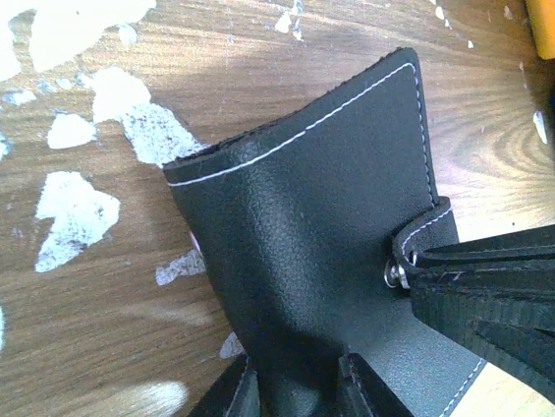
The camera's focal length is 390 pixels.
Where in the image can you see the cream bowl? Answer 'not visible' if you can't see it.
not visible
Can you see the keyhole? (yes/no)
no
